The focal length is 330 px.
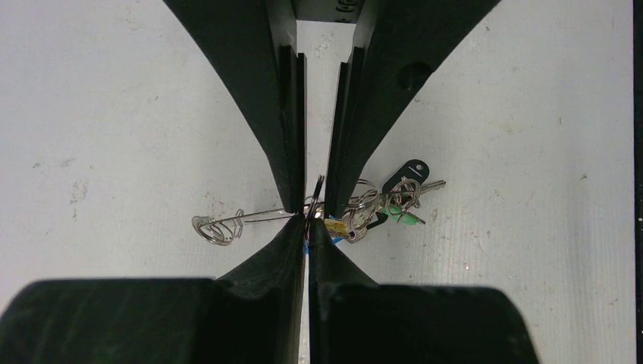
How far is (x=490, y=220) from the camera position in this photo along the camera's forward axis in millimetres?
273

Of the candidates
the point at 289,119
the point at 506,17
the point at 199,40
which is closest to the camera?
the point at 199,40

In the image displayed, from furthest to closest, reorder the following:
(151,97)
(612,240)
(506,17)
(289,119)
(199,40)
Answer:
(151,97) > (506,17) > (612,240) > (289,119) > (199,40)

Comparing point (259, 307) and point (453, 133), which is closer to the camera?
point (259, 307)

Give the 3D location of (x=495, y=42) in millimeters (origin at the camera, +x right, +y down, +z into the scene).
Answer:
(156, -127, 288)

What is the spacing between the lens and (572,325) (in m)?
0.258

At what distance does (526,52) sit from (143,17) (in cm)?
36.6

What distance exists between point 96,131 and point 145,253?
0.433ft

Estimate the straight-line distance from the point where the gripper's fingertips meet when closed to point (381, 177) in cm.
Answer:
15.1

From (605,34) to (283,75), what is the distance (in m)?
0.335

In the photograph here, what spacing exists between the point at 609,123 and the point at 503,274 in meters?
0.153

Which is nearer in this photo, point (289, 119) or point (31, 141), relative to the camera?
point (289, 119)

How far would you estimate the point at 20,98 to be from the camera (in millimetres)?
335

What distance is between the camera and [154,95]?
0.319 metres

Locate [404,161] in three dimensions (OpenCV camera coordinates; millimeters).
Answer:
(74, -22, 286)

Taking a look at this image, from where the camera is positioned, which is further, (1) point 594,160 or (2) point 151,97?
(2) point 151,97

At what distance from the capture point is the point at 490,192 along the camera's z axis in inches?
10.83

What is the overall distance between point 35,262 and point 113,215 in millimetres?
92

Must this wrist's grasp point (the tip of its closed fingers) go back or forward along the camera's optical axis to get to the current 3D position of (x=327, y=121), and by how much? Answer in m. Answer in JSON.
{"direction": "forward", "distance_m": 0.148}

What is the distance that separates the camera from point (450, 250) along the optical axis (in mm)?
274

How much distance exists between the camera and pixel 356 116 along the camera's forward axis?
0.091 meters

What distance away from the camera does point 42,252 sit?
31.5 centimetres

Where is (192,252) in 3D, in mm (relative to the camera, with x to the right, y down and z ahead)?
(-115, 60, 298)

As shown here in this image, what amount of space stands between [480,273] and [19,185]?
0.444 m

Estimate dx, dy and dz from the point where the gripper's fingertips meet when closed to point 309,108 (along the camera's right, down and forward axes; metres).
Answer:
(-0.004, -0.088, 0.151)

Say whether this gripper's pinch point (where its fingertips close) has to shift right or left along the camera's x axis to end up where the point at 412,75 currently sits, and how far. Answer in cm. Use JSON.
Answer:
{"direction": "right", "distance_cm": 2.7}

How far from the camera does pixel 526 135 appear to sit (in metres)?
0.277
